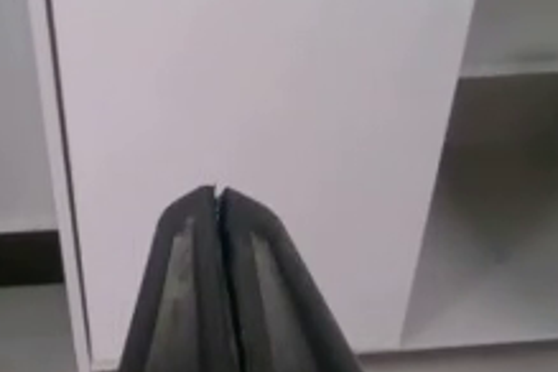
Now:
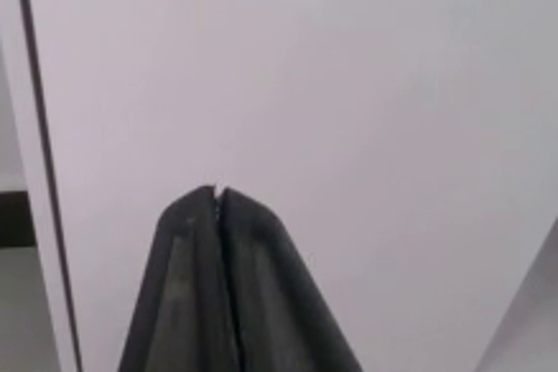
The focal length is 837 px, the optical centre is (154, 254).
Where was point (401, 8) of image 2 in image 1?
[292, 4]
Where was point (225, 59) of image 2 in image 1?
[180, 43]
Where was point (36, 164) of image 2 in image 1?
[53, 133]
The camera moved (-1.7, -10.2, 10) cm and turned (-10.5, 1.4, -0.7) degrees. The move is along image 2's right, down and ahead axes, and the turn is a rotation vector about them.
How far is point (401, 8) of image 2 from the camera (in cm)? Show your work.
In image 1: (292, 4)
Lens distortion: small
Without the rotation = (292, 4) rotated by (10.5, -1.4, 0.7) degrees = (285, -172)
Parallax in y = -172 - 8 = -180 px
Pixels from centre = -172 - 254 = -426 px
Depth = (focal length * move down - pixels from centre * move ahead) / parallax = (837 * (-10.2) - (-426) * 10) / (-180) = (-8537.4 - (-4260)) / (-180) = -4277.4 / (-180) = 23.8 cm
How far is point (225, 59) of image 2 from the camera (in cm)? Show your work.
In image 1: (180, 43)
Lens distortion: small
Without the rotation = (180, 43) rotated by (10.5, -1.4, 0.7) degrees = (164, -130)
Parallax in y = -130 - 59 = -189 px
Pixels from centre = -130 - 254 = -384 px
Depth = (focal length * move down - pixels from centre * move ahead) / parallax = (837 * (-10.2) - (-384) * 10) / (-189) = (-8537.4 - (-3840)) / (-189) = -4697.4 / (-189) = 24.9 cm
